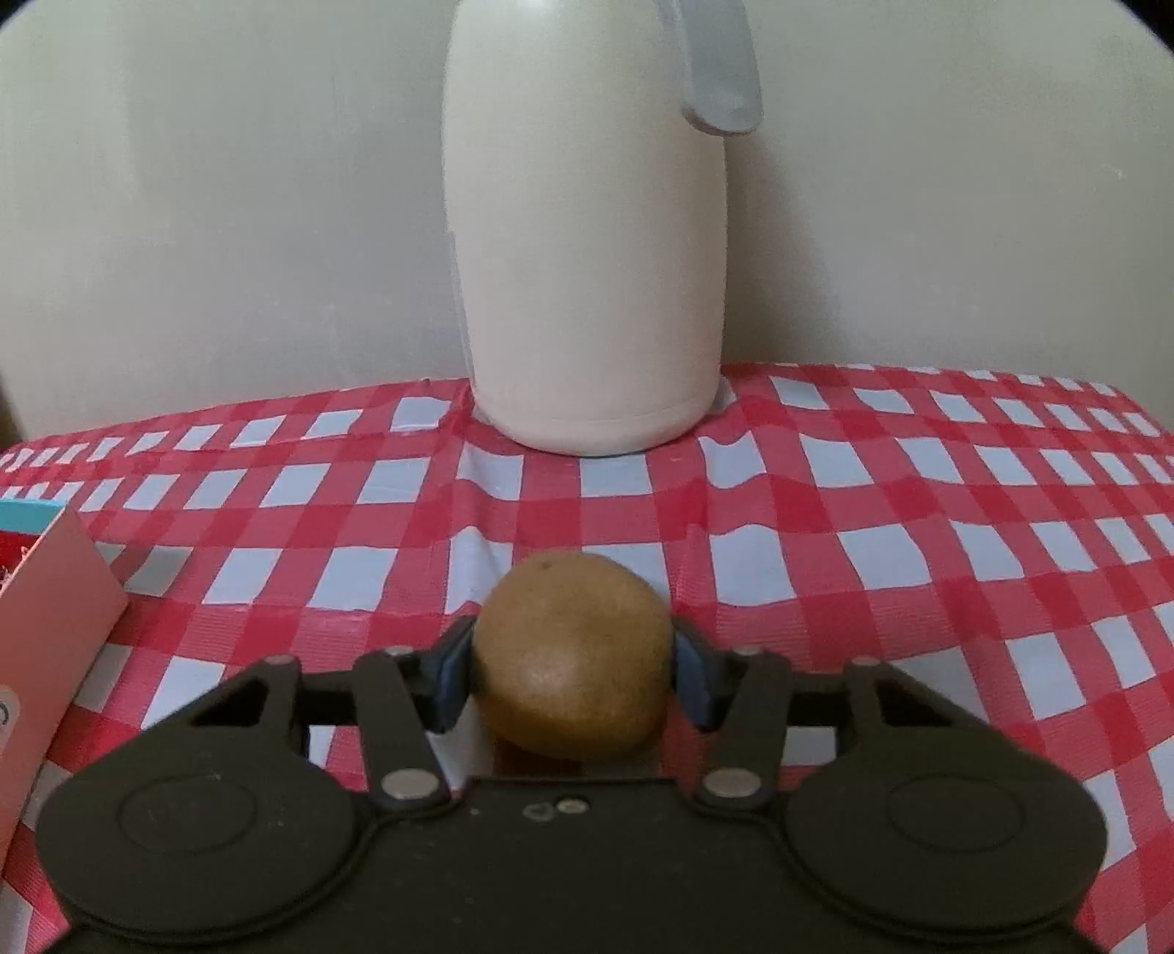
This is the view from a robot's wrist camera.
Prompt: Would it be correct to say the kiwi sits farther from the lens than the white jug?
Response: no

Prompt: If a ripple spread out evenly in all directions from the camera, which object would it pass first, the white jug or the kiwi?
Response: the kiwi

